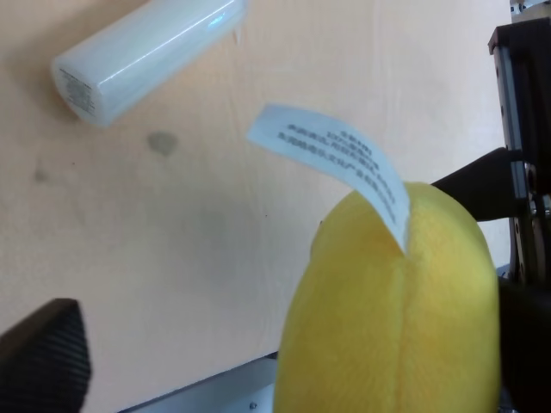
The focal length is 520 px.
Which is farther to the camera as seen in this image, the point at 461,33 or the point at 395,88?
the point at 461,33

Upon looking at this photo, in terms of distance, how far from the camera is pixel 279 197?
0.46 metres

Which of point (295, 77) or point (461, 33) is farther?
point (461, 33)

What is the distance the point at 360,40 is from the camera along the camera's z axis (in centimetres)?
53.8

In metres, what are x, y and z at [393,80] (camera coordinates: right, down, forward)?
(0.125, -0.138, 0.572)

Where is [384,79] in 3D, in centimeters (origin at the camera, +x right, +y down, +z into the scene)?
(11.3, -13.7, 56.2)

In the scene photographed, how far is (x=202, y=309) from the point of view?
400 mm

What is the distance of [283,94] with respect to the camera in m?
0.47

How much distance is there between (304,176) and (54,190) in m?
0.22

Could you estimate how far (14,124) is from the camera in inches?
12.56

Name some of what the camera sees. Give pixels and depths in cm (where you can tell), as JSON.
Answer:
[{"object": "tube", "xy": [142, 56], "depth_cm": 32.6}, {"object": "white label tag", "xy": [331, 154]}]

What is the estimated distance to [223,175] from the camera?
0.42 m

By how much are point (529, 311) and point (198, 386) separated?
328mm

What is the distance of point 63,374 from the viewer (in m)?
0.11

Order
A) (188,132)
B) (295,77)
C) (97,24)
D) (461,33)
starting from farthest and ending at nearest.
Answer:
(461,33), (295,77), (188,132), (97,24)

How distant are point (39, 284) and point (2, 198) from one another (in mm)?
56

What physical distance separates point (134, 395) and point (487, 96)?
58.4 cm

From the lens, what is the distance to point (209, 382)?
40.0 cm
